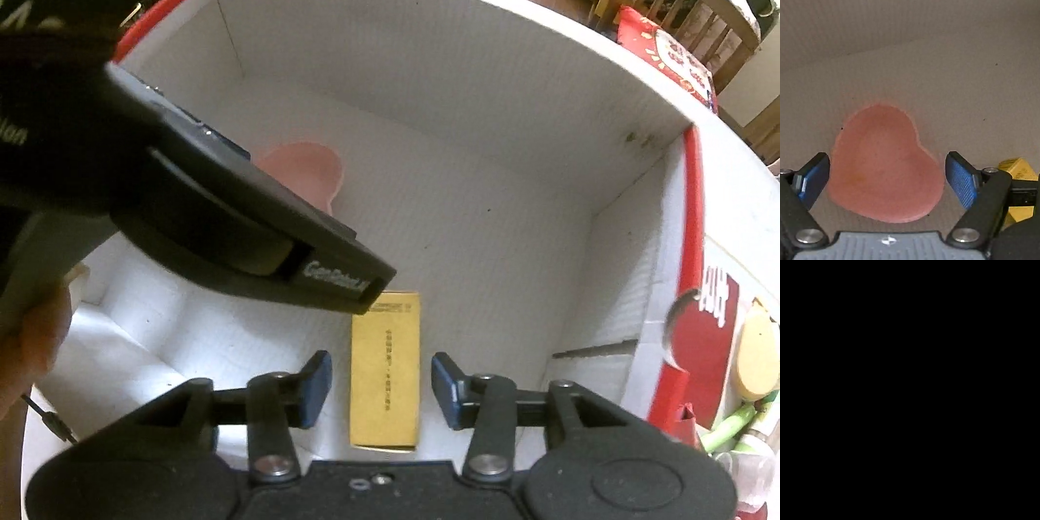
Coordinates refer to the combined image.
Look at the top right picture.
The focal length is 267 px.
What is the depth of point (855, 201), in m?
0.143
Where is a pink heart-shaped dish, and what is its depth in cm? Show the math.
Position in the image: (886, 165)
Edge pixels: (834, 145), (944, 185)
Span in the image = sqrt((944 - 834)^2 + (185 - 145)^2) = 117 px
True span ≈ 6.9 cm
Depth = focal length * true span / span in the image = 267 * 6.9 / 117 = 15.7 cm
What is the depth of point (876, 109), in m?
0.164
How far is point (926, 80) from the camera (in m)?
0.197
